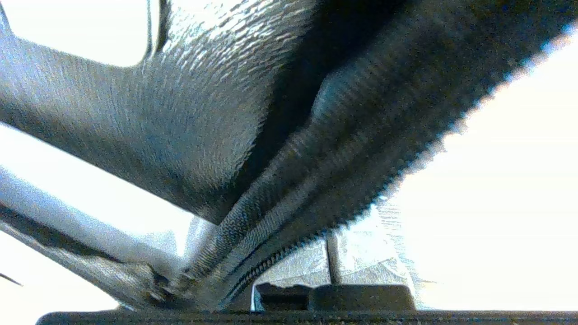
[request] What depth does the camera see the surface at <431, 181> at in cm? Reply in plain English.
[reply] 25.9 cm from the camera.
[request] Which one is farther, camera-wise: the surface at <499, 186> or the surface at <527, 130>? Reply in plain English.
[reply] My answer is the surface at <499, 186>.
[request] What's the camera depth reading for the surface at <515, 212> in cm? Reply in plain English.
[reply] 25.4 cm.
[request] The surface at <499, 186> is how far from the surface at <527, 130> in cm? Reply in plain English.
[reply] Roughly 5.7 cm in a straight line.
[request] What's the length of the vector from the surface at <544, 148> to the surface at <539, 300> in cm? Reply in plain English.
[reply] I'd say 23.3 cm.
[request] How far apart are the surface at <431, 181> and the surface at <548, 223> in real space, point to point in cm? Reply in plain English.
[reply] About 10.4 cm, straight-line.
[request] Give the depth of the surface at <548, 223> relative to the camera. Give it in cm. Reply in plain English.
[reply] 25.1 cm or so.
